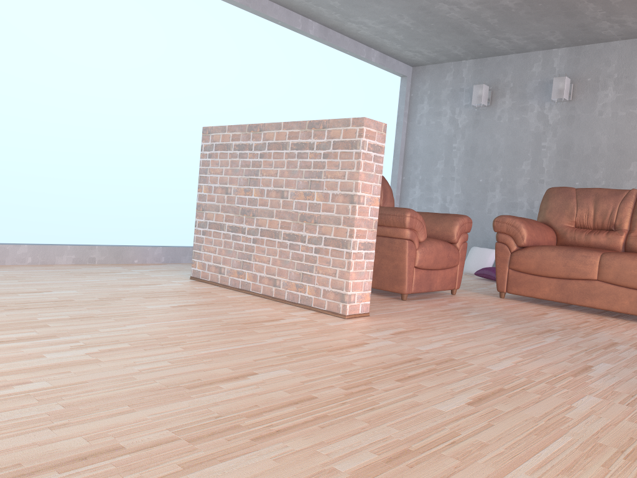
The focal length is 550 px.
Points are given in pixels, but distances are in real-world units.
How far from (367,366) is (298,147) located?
1.54 metres

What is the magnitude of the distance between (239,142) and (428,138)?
12.5 ft

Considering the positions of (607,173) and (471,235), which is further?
(471,235)

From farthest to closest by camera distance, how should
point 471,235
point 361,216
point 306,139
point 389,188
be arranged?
point 471,235, point 389,188, point 306,139, point 361,216

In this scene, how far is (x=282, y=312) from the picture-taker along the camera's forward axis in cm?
292

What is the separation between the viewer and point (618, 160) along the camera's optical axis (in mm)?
5359

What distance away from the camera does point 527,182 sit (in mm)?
5956

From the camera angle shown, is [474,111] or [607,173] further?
[474,111]

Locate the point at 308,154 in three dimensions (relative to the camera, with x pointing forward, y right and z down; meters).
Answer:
(3.12, -0.06, -0.48)

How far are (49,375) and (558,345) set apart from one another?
2.26m

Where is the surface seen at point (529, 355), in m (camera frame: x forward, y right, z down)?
(2.44, 0.93, 0.52)

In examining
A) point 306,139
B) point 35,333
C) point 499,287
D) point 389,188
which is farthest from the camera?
point 389,188

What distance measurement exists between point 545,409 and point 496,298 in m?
2.67

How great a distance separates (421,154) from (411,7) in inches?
85.5

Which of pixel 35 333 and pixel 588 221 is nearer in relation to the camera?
pixel 35 333

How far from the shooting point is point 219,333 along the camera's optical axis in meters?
2.33

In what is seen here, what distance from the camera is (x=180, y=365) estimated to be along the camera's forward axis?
1832 mm

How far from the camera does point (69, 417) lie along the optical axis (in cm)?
134

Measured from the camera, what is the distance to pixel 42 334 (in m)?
2.06

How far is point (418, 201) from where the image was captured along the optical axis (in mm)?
6873

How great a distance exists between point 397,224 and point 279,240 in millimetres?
864

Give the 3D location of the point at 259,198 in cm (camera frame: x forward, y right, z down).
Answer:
(338, -36, -25)

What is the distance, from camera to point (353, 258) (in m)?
2.90
